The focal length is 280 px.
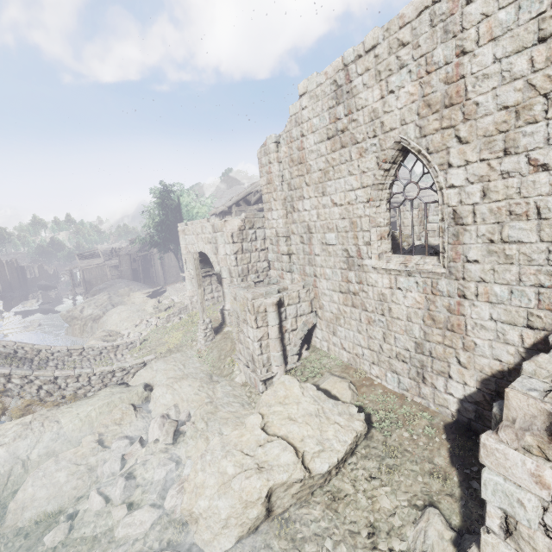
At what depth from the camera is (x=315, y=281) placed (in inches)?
415

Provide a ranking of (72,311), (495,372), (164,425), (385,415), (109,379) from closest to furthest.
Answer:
1. (495,372)
2. (385,415)
3. (164,425)
4. (109,379)
5. (72,311)

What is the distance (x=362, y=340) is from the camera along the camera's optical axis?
900cm

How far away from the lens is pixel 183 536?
251 inches

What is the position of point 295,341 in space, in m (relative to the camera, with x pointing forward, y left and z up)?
(10.41, -0.73, -2.49)

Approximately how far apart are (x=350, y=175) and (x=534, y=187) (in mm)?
4364

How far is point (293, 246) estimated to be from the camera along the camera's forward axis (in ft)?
36.8

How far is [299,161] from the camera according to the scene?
9.98 m

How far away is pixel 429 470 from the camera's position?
6074 mm

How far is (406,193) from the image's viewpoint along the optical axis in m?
33.7

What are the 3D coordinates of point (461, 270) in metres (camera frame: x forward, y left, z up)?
(6.26, -4.19, 0.13)

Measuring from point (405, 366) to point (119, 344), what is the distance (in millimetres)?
15728

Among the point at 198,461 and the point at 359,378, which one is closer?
the point at 198,461

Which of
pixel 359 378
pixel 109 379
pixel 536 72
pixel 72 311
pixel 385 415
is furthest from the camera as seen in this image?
pixel 72 311

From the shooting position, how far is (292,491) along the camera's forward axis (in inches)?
227

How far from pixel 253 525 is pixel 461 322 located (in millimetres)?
6280

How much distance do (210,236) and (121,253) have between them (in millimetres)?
44769

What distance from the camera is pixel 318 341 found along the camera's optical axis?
433 inches

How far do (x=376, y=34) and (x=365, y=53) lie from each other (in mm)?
463

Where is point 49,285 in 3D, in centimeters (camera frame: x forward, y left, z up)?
(7944, 6516, -261)

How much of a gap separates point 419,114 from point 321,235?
14.6 feet

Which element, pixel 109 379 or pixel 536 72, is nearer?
pixel 536 72

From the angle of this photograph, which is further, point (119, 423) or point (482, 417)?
point (119, 423)
